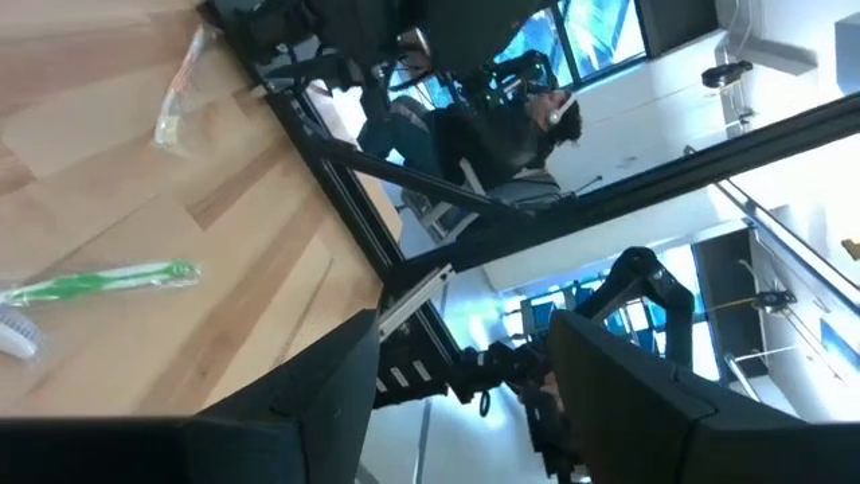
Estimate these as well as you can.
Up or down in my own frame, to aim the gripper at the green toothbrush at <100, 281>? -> Down
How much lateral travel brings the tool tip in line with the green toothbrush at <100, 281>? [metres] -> Left: 0.223 m
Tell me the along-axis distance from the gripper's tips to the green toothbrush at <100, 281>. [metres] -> Roughly 0.153 m
